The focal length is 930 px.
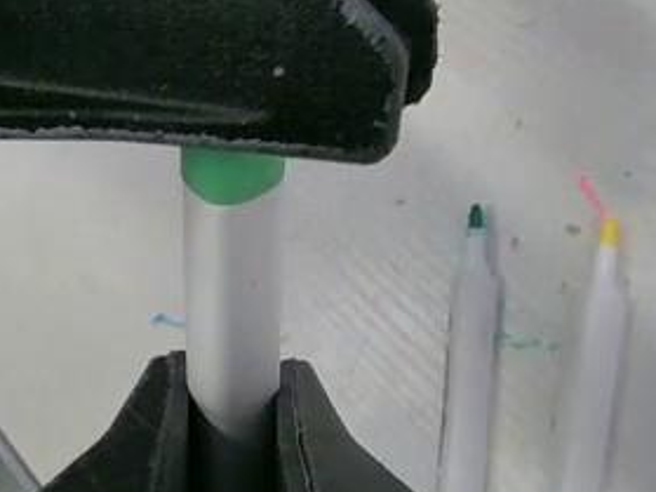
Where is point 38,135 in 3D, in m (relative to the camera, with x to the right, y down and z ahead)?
(-0.030, -0.011, 0.093)

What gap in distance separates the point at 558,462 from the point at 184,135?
0.185m

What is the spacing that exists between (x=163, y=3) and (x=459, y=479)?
19.7cm

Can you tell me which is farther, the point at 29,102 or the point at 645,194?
the point at 645,194

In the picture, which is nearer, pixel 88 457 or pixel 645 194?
pixel 88 457

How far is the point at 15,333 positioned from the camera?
33.9 cm

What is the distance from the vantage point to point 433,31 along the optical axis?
105 millimetres

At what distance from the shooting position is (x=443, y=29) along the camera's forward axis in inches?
10.83

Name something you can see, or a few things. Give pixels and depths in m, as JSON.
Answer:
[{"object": "thin white pen barrel", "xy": [229, 290], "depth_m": 0.113}]

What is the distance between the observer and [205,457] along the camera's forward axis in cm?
12.2

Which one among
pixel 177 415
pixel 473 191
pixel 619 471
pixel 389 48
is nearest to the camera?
pixel 389 48

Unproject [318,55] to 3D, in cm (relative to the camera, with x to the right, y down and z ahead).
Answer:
(-0.1, -1.8, 8.8)

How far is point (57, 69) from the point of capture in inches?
3.63

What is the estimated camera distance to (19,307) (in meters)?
0.339

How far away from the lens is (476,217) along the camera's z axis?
0.858ft

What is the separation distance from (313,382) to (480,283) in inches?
5.27

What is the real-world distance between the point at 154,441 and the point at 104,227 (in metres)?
0.229

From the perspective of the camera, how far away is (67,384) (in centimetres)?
32.6
